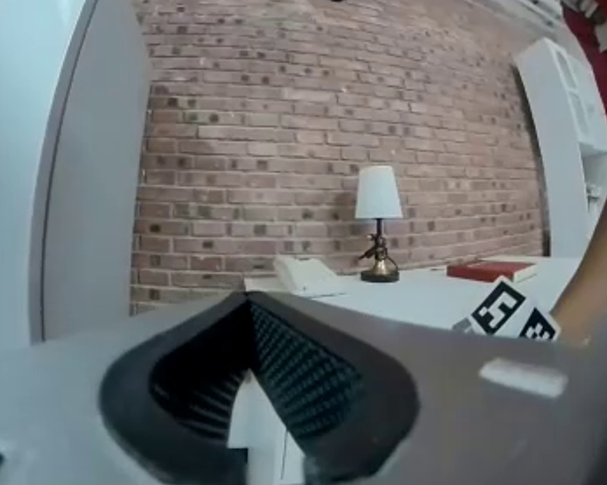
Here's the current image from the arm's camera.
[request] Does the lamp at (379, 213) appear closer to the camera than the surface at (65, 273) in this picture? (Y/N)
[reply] N.
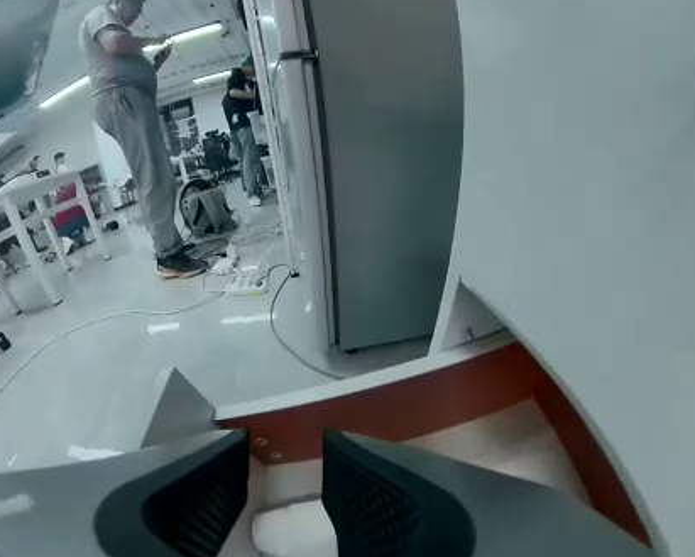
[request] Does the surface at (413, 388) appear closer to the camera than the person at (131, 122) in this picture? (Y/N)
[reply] Y.
